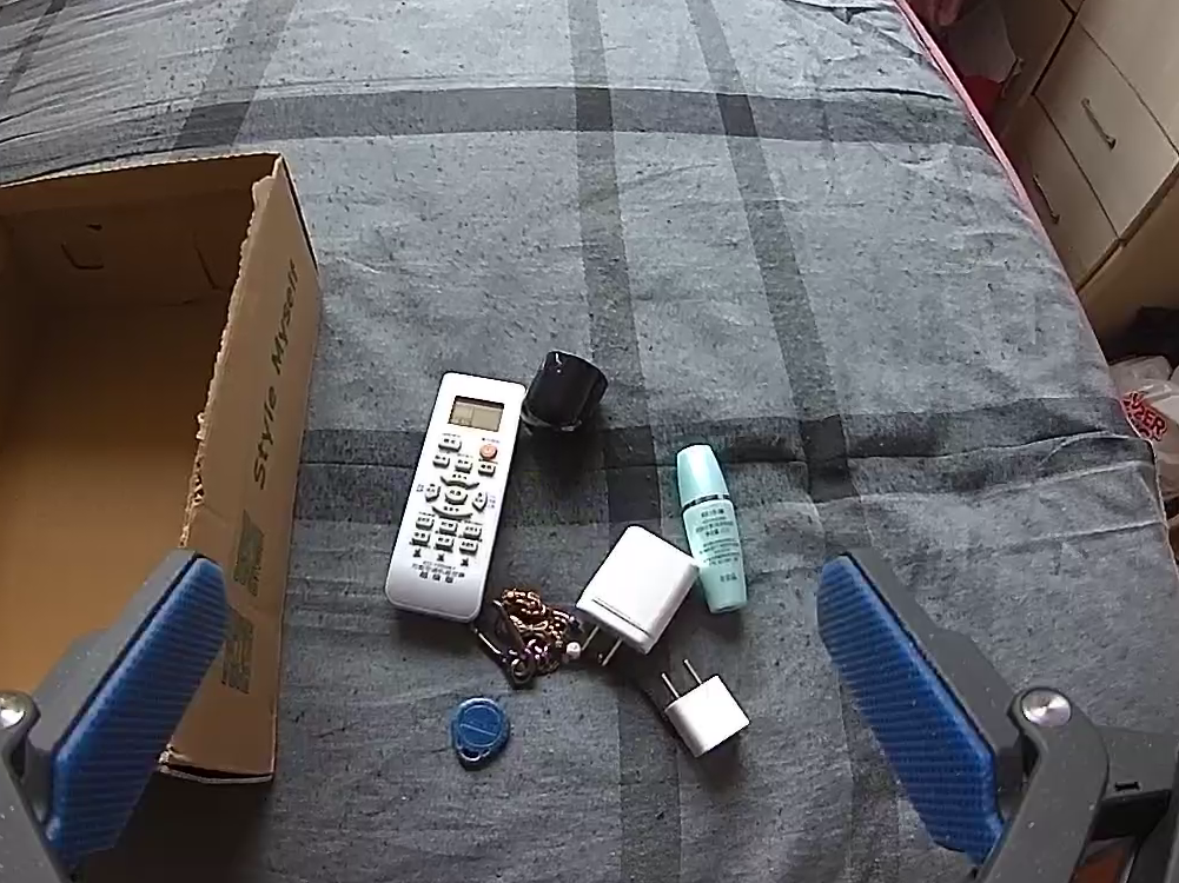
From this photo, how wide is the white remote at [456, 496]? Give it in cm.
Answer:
I'd say 4.7 centimeters.
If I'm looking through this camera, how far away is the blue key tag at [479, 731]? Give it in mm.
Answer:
I'd estimate 300 millimeters.
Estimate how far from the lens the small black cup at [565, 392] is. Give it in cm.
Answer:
Roughly 37.4 centimeters from the viewpoint.
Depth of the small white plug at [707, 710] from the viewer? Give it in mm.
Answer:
Depth: 293 millimeters.
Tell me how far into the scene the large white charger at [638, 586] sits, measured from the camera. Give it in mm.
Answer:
About 327 millimeters.
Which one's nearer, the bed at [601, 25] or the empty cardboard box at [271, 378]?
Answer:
The empty cardboard box is closer.
